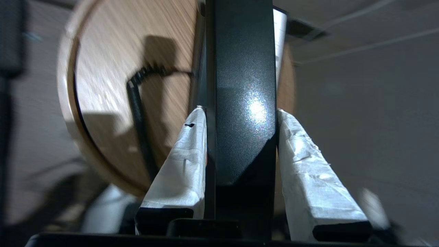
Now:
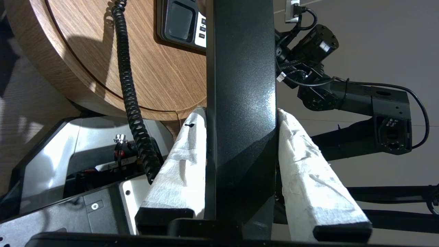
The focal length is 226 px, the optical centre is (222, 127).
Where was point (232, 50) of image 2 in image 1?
moved
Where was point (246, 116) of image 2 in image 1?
moved
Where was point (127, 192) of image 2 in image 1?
out of view
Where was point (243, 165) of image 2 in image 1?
moved
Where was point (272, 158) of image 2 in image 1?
on the gripper
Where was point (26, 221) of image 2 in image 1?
out of view
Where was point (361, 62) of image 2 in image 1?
out of view
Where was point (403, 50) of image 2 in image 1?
out of view
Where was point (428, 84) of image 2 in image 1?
out of view
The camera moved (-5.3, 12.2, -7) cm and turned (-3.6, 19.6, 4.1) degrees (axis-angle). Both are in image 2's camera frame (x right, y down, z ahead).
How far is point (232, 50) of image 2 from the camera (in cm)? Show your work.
Match in image 1: it moved, so can't triangulate
Estimated depth ~ 10.7 cm
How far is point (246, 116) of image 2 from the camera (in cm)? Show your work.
Match in image 1: it moved, so can't triangulate
Estimated depth ~ 10.3 cm
